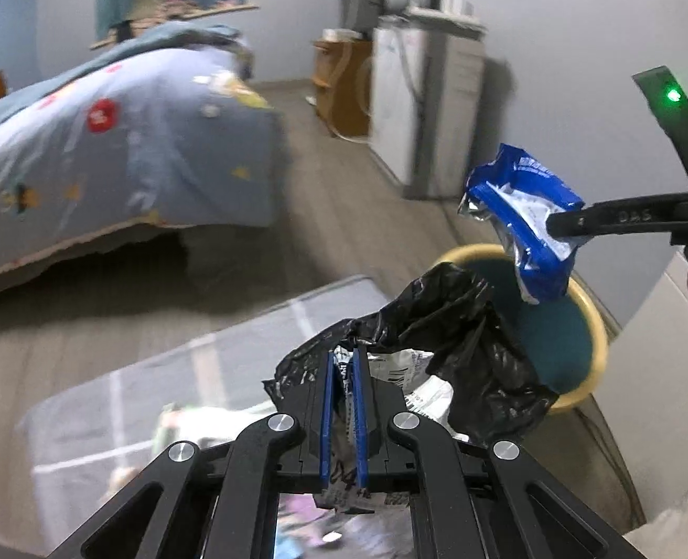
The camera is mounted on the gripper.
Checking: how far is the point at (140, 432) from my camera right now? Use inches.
10.5 inches
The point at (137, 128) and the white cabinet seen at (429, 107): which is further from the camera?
the white cabinet seen at (429, 107)
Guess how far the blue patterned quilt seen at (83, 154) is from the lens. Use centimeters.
46.7 centimeters
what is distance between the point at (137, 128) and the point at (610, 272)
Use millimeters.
1079 millimeters
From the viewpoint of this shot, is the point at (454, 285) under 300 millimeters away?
yep
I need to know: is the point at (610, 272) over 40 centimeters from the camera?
yep
